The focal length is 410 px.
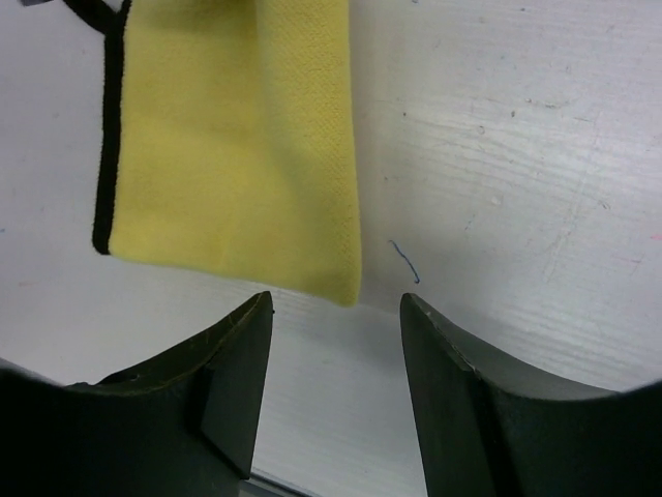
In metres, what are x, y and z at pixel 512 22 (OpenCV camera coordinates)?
(0.073, -0.098, 0.170)

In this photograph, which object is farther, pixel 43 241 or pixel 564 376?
pixel 43 241

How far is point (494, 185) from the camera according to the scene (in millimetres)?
178

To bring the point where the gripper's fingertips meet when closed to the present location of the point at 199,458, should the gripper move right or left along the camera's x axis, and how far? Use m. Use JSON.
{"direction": "left", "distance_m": 0.024}

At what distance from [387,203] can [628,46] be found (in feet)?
0.37

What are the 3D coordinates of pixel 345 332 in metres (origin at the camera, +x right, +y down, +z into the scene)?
(0.003, 0.039, 0.203)

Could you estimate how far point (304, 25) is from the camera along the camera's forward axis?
14.8 centimetres

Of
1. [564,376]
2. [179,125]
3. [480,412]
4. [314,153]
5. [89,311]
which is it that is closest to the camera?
[480,412]

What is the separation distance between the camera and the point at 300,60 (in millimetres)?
151

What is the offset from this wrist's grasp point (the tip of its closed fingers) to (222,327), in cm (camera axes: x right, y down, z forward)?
(-2.9, 0.1, -4.3)

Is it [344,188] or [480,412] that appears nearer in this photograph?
[480,412]

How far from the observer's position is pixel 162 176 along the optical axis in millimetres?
209

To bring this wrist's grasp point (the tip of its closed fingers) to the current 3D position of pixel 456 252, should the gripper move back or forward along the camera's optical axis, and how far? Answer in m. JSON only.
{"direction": "forward", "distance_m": 0.036}

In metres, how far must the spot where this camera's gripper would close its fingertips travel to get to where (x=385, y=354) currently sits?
0.06

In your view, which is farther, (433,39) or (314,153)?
(433,39)

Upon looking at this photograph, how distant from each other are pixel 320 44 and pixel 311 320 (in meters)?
0.12

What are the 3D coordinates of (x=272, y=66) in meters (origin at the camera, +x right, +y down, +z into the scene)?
(-0.025, -0.072, 0.154)

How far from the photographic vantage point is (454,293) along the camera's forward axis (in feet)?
0.61

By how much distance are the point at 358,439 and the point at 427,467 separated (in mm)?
108

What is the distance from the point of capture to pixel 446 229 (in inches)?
7.30

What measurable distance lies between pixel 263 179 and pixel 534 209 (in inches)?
4.77

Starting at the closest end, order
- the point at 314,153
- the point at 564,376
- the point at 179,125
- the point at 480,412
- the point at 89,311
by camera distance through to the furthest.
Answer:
the point at 480,412
the point at 314,153
the point at 564,376
the point at 179,125
the point at 89,311

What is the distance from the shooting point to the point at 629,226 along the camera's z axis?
0.17m

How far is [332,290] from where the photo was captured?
0.574 ft

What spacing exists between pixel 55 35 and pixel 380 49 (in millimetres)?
191

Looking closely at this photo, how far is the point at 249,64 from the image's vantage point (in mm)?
189

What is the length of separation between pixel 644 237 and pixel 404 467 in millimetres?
151
